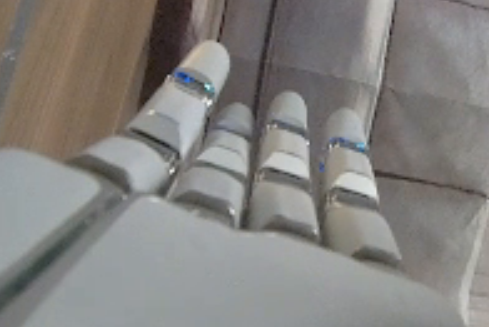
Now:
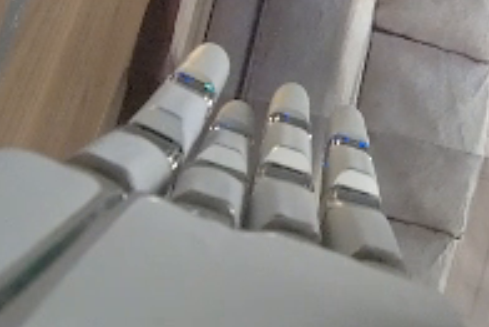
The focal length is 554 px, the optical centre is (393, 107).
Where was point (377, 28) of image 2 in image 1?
out of view
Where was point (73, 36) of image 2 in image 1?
[95, 1]
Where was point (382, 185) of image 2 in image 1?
[414, 148]
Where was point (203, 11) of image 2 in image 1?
out of view
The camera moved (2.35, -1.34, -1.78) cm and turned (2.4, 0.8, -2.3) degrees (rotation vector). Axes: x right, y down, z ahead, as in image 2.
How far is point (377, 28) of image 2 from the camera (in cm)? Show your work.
Same point in image 1: out of view, so can't triangulate
Depth by eye ≈ 60.4 cm
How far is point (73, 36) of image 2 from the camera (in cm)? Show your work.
Same point in image 1: (95, 1)
Lens distortion: small, but non-square pixels can throw off triangulation
Depth by eye ≈ 42.9 cm
